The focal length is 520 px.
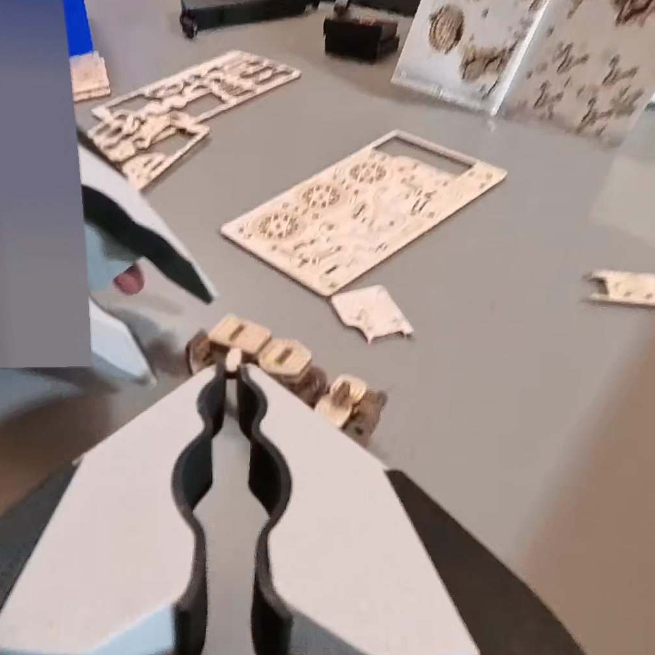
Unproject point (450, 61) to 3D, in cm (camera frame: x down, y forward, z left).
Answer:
(-18.7, 44.3, -8.2)

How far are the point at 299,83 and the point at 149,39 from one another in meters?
0.21

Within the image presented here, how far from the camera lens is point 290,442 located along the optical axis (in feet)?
0.33

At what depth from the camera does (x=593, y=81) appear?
0.40m

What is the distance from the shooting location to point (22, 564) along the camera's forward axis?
0.06 m

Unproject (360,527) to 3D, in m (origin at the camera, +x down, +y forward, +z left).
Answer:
(0.032, 0.080, -0.005)

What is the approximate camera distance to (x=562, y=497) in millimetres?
206

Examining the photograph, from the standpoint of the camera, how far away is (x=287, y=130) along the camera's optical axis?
1.408 feet

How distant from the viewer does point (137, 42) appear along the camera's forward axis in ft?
1.90

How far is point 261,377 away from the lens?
12.2 centimetres

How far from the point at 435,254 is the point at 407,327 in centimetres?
6.6

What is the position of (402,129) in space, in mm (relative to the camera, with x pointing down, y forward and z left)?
(-139, 430, -49)

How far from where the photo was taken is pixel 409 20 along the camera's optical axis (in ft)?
1.99

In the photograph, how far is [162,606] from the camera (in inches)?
2.40
